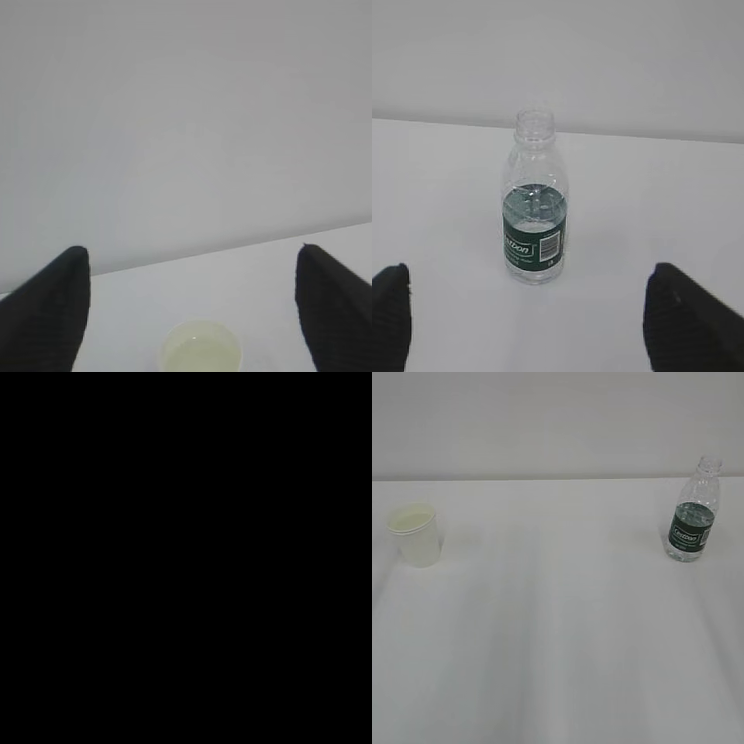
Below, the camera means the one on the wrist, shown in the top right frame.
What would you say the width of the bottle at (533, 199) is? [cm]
approx. 5.6 centimetres

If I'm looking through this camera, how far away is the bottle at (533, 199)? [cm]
approx. 36.8 centimetres

